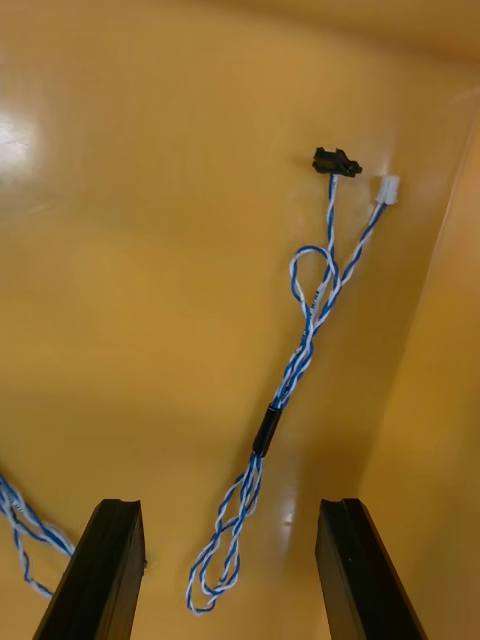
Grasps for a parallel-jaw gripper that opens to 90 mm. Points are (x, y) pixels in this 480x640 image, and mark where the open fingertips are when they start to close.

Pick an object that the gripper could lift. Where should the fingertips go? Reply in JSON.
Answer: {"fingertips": [[323, 212], [340, 118]]}

